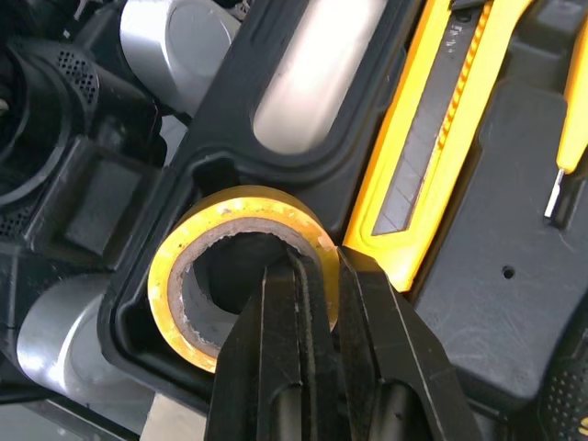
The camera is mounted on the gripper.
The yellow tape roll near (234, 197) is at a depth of 8.7 centimetres.
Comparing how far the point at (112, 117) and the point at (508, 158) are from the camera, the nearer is the point at (508, 158).
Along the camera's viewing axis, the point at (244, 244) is 10.5 centimetres out.
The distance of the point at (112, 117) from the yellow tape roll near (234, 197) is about 17.6 centimetres.
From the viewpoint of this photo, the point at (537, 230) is 9.9 centimetres away.
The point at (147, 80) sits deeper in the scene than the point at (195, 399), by 16.2 centimetres.
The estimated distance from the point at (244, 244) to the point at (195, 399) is 4.4 centimetres.
